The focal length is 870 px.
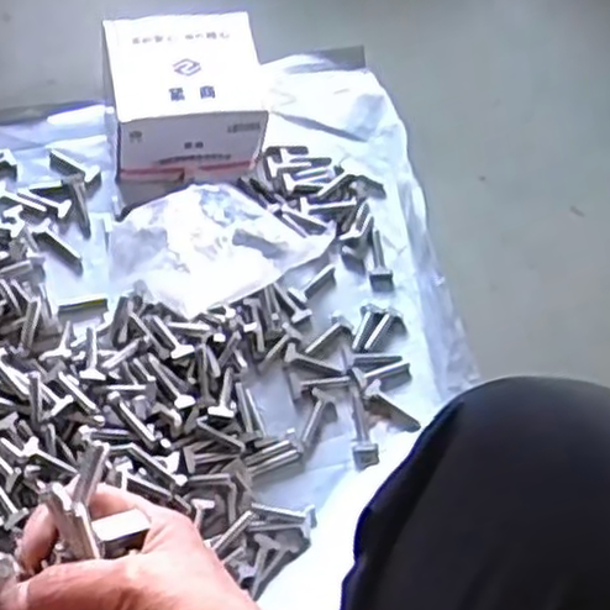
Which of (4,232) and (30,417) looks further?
(4,232)

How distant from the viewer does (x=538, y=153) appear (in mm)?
996

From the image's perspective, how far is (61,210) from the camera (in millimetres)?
821

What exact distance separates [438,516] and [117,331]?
0.448 meters

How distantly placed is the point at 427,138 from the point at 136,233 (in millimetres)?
386

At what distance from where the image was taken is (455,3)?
1061 millimetres

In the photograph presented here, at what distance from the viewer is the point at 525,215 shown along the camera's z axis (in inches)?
37.51

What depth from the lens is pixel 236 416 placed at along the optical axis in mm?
739

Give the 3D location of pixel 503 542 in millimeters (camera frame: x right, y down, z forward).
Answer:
(77, 95, 361)

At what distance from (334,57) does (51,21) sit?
317mm

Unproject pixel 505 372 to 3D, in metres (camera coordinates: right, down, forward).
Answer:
(0.190, 0.067, 0.891)

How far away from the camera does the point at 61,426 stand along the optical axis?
2.273ft

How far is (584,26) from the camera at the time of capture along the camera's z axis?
3.518 feet

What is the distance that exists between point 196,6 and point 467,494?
0.766m

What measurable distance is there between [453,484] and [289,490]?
1.257 ft

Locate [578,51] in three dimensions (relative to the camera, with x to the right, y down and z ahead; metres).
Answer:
(0.298, -0.283, 1.054)

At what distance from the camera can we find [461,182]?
96.8 cm

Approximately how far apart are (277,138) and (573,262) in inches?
12.77

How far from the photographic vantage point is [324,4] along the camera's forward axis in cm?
102.8
